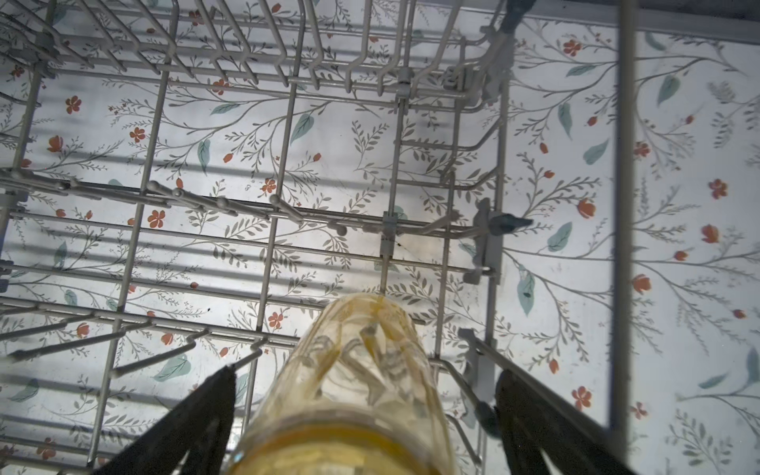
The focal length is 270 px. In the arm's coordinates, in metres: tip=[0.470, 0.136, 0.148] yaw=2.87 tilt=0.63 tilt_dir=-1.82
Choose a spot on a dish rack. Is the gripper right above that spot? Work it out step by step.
Dish rack: at (265, 73)
Spot straight below the gripper: (372, 324)
Offset right in the picture ≈ -0.101 m
Offset up in the picture ≈ 0.215 m
Picture right, in the arm's axes = (cos(yaw), sin(yaw)) = (cos(2.87), sin(2.87)) = (-0.963, 0.268)
Picture up, in the arm's axes = (-sin(yaw), cos(yaw)) = (-0.268, -0.963)
Move = offset right × picture right + offset up × picture up = -0.101 × (-0.963, 0.268) + 0.215 × (-0.268, -0.963) = (0.040, -0.234) m
Target = tip + move = (0.470, 0.136) + (0.040, -0.234) = (0.510, -0.098) m
Distance to move = √(0.040² + (-0.234)²) = 0.237 m
Lined up (within 0.02 m)? 0.237 ≥ 0.02, so no
